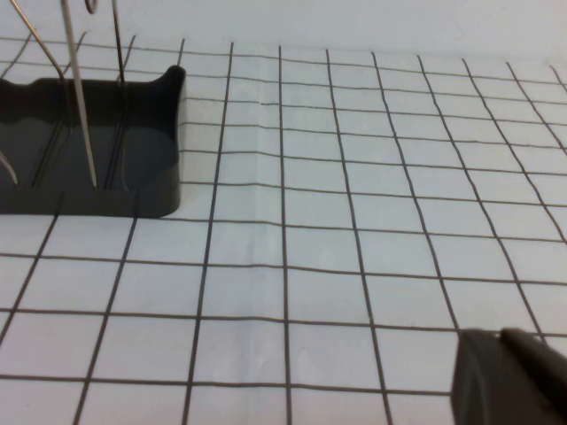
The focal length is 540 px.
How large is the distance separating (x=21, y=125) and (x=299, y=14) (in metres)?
0.279

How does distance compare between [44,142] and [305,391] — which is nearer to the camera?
[305,391]

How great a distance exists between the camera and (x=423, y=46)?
560mm

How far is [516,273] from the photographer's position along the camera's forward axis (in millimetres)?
344

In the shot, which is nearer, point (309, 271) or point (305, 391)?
point (305, 391)

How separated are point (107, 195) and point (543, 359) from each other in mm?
289

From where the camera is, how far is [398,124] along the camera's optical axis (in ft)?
1.530

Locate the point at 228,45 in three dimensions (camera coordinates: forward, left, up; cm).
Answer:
(53.9, 5.4, 17.9)

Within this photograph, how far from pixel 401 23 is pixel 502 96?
123 millimetres

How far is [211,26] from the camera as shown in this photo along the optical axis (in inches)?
21.13

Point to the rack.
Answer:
[134, 189]

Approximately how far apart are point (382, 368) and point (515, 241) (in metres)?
0.150

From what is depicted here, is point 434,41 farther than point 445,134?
Yes

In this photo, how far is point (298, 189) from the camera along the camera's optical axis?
38.8 centimetres

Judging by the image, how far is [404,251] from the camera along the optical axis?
0.350 meters

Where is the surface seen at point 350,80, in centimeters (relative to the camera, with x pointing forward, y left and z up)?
(51.4, -6.5, 13.8)

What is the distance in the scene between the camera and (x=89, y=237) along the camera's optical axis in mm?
332

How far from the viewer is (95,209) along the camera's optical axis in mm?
343
